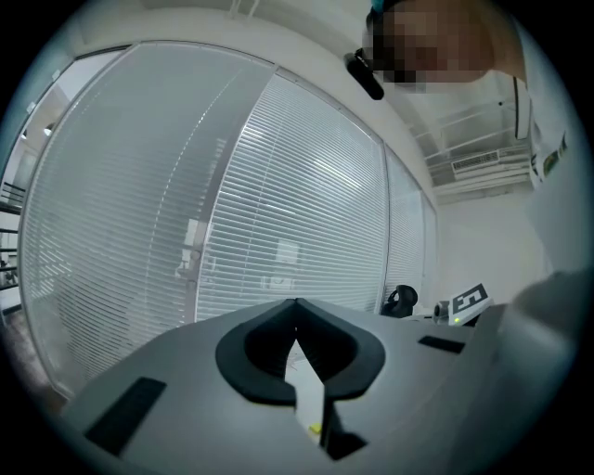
point (215,293) z-depth	41.3cm.
greater camera distance (point (381,168), point (234,307))	Point (381,168).
point (357,232) depth (from camera)	75.4cm.
depth reading for point (251,232)	48.8cm.
depth of point (203,227)	40.8cm.
depth of point (174,188)	36.0cm.
